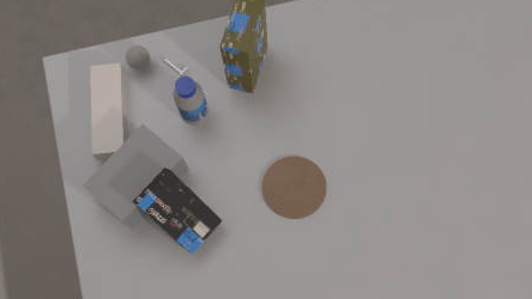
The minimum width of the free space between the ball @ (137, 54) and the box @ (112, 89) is 9 mm.
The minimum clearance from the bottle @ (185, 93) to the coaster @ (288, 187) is 132 mm.
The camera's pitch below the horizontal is 70°.
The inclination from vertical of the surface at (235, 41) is 90°.
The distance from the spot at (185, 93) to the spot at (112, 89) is 153 mm.
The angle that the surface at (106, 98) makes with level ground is 0°.
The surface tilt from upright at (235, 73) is 0°.
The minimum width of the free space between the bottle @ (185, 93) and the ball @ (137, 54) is 85 mm.
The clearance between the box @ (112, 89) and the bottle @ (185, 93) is 87 mm.
